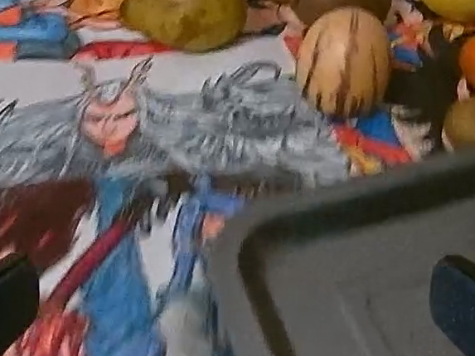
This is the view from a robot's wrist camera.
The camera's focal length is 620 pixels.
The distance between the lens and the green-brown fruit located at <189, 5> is 13 inches.
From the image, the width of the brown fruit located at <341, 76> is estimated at 2 inches.
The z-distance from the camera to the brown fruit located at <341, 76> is 11 inches.
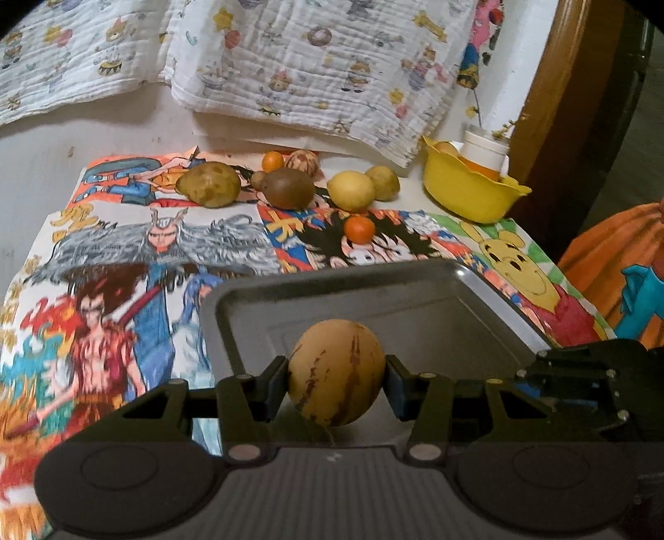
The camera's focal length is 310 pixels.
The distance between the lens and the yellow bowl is 18 inches.
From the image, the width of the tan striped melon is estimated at 2 inches.
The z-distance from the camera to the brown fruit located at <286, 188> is 13 inches.
